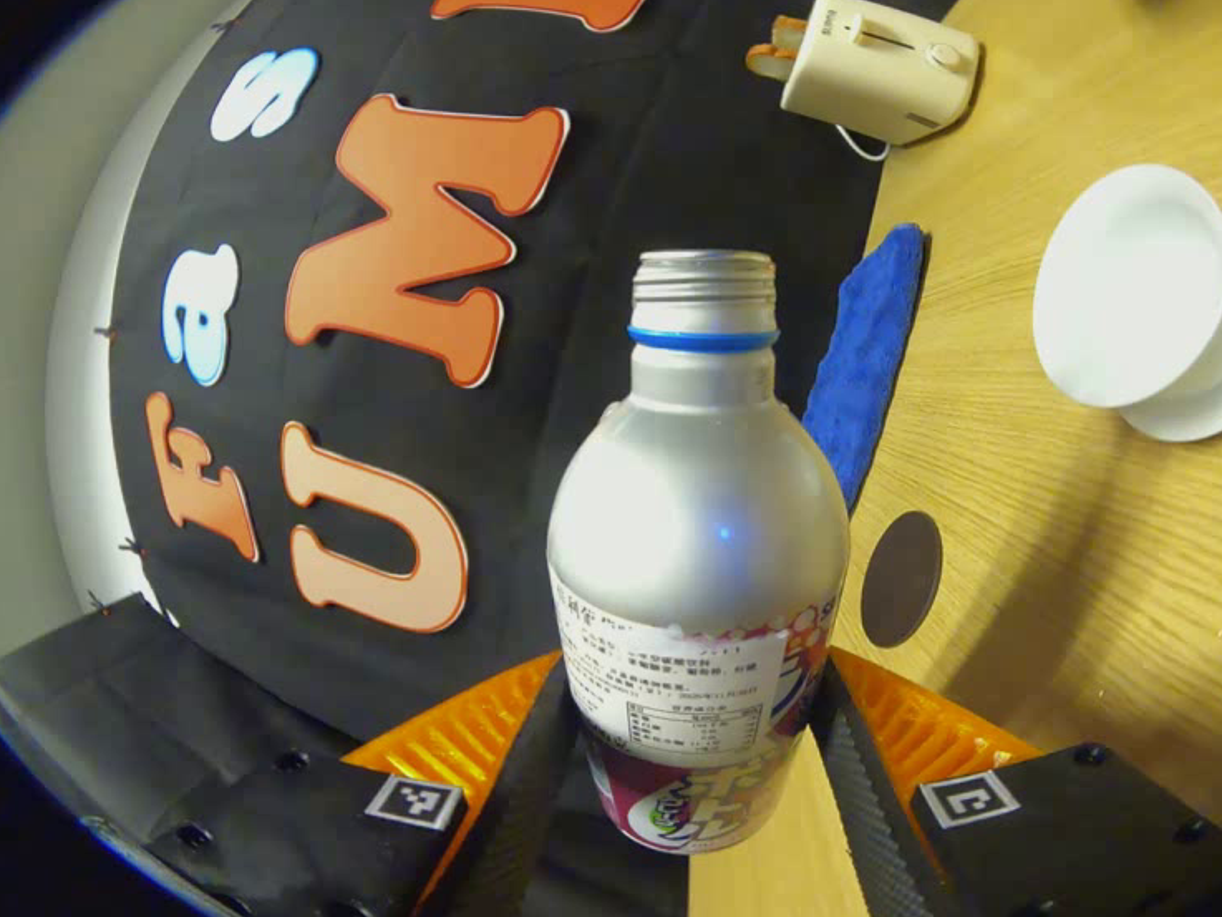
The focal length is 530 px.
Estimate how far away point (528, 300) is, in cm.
51.7
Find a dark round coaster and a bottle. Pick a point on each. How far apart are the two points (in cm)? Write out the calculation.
Dark round coaster: pixel (899, 592), depth ≈ 27.0 cm
Bottle: pixel (700, 523), depth ≈ 8.5 cm
Offset across the image ≈ 14.6 cm
Depth offset = 27.0 - 8.5 = 18.5 cm
Total distance = sqrt(offset across the image^2 + depth offset^2) = sqrt(14.6^2 + 18.5^2) = 23.6 cm
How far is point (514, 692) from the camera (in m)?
0.111
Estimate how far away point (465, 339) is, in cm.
51.5
